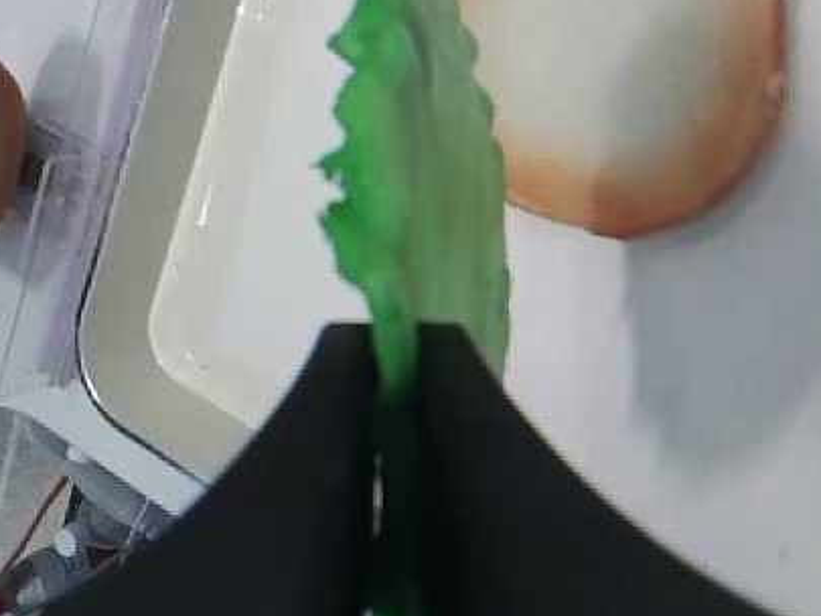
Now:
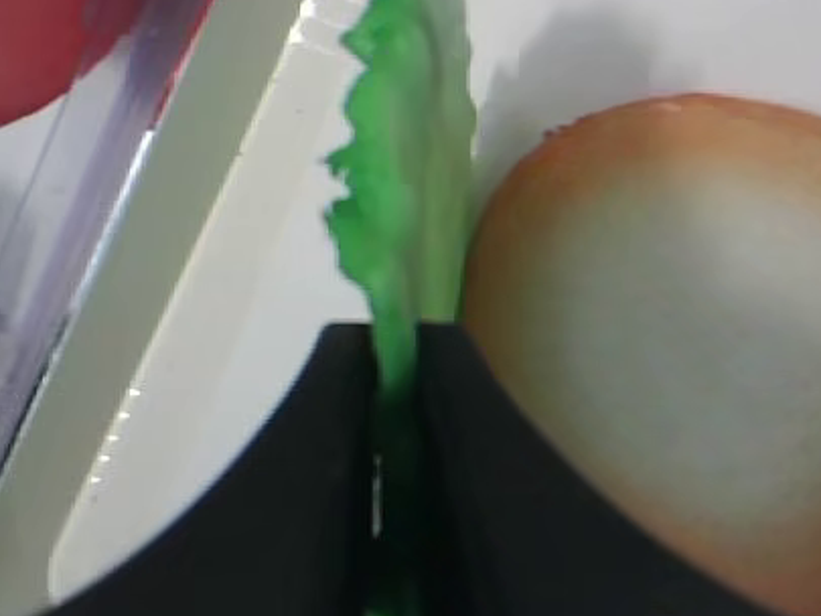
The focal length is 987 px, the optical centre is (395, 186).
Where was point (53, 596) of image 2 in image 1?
[152, 349]
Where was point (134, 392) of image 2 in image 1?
[193, 178]
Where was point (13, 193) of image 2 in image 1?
[79, 43]
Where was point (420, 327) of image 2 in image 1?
on the gripper
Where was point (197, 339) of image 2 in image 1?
[236, 128]
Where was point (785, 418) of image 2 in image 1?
[653, 72]
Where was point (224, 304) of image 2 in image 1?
[252, 97]
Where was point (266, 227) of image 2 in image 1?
[277, 30]
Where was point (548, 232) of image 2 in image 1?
out of view
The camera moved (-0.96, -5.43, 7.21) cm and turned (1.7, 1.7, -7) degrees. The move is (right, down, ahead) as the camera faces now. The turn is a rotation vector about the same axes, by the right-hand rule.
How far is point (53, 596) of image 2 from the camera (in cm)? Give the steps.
Same point in image 1: (152, 349)
Lens distortion: small
Corrected for the turn = (152, 349) rotated by (-1.7, -1.7, 7) degrees = (99, 348)
Parallax in y = 348 - 596 = -248 px
Pixels from centre = 348 - 186 = 162 px
Depth = (focal length * move down - pixels from centre * move ahead) / parallax = (987 * (-5.43) - 162 * 7.21) / (-248) = (-5359.41 - 1168.02) / (-248) = -6527.43 / (-248) = 26.3 cm
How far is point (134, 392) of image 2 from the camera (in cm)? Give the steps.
Same point in image 1: (193, 178)
Lens distortion: small
Corrected for the turn = (193, 178) rotated by (-1.7, -1.7, 7) degrees = (163, 181)
Parallax in y = 181 - 392 = -211 px
Pixels from centre = 181 - 186 = -5 px
Depth = (focal length * move down - pixels from centre * move ahead) / parallax = (987 * (-5.43) - (-5) * 7.21) / (-211) = (-5359.41 - (-36.05)) / (-211) = -5323.36 / (-211) = 25.2 cm
